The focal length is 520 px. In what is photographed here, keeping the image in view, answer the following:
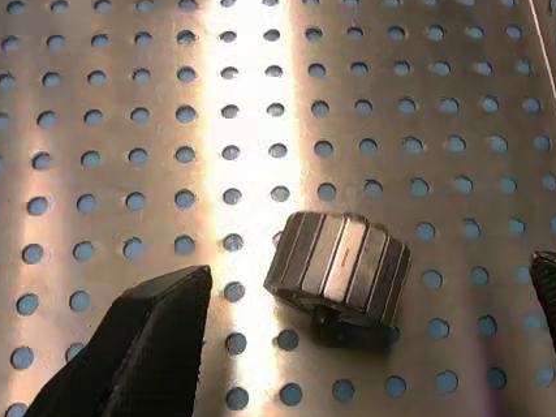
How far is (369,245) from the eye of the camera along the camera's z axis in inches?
4.66

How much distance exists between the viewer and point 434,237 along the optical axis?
150 millimetres

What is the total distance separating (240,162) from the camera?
6.44 inches

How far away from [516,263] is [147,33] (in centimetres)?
14.4

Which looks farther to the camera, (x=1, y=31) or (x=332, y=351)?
(x=1, y=31)

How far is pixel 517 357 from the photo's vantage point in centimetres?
13.6

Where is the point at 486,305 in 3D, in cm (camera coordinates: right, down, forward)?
(5.9, 2.8, 14.2)

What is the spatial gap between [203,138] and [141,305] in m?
0.094

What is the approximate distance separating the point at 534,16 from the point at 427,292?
11.0 cm

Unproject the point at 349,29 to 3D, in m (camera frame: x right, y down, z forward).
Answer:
(0.025, -0.063, 0.180)

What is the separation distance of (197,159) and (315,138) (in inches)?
1.50

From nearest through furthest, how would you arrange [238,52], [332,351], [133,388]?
[133,388], [332,351], [238,52]

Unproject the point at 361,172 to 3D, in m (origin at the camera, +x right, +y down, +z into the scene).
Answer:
(0.026, -0.011, 0.160)

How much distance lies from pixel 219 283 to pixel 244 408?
3.5 centimetres

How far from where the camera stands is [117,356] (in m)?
0.070

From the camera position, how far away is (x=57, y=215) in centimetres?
16.1

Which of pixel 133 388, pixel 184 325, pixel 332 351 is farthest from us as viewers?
pixel 332 351

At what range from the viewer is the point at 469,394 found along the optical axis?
13.4 cm

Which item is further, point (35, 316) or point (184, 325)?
point (35, 316)

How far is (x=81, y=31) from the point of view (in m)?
0.186

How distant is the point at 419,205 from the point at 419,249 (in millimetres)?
14

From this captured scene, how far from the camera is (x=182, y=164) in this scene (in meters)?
0.164

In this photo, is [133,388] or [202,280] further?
[202,280]
